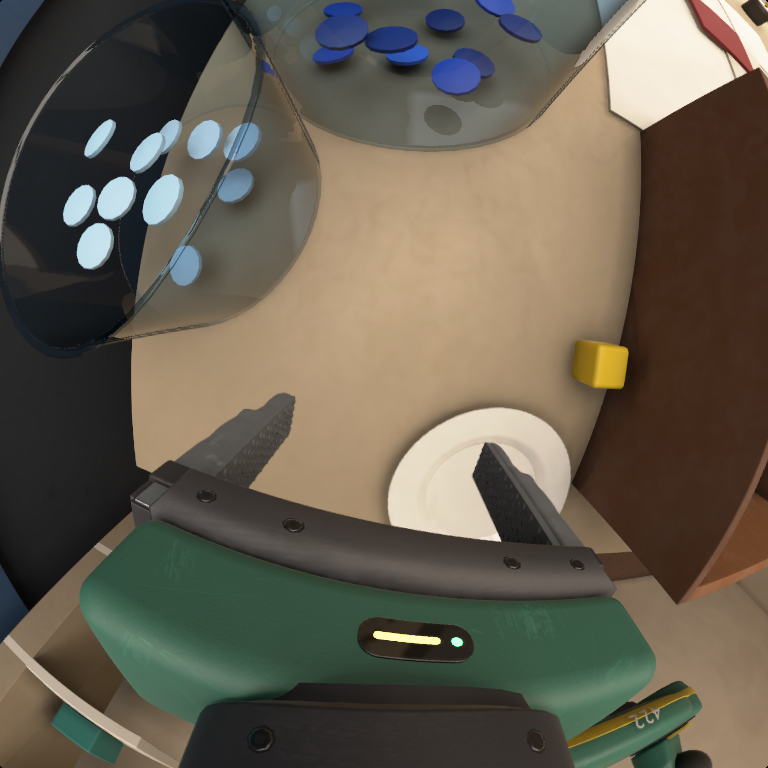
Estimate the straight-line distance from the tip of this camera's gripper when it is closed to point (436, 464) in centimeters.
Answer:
20.3

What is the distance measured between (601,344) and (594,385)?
4.5 cm

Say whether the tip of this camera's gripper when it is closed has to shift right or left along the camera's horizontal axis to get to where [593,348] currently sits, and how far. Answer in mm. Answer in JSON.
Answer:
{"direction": "right", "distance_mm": 223}

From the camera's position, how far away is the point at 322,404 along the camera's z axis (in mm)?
364

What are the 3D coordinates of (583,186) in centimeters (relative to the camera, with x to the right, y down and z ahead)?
(24.4, -24.2, 29.6)

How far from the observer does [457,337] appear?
1.129 feet

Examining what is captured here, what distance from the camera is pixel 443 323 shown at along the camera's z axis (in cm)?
34.1

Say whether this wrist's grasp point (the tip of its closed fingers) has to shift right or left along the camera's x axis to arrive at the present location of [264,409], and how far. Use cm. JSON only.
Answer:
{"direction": "left", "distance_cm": 5.8}

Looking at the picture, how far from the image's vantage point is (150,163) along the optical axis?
190 mm

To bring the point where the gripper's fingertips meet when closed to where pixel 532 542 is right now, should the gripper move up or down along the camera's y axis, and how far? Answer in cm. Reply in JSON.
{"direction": "down", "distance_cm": 2.7}

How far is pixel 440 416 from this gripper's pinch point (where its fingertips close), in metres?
0.192

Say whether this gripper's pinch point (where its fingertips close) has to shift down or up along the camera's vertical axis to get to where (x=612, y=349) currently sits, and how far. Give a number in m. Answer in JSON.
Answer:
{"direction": "up", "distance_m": 0.068}

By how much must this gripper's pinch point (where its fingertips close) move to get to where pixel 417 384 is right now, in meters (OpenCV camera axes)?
(0.035, -0.031, 0.174)

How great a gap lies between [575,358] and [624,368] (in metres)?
0.062

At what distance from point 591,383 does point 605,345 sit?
1.73 inches

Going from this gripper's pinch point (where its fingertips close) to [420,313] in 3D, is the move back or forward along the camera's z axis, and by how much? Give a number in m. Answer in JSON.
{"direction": "forward", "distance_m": 0.156}

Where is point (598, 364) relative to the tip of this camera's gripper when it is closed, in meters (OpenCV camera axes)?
(0.225, -0.052, 0.110)

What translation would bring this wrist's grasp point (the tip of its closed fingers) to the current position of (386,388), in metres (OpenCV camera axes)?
(0.001, -0.026, 0.175)

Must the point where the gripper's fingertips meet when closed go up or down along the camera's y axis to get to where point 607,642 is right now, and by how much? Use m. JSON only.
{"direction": "down", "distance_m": 0.019}

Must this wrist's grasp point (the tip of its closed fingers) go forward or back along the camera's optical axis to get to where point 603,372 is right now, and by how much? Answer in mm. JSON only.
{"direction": "forward", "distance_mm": 111}
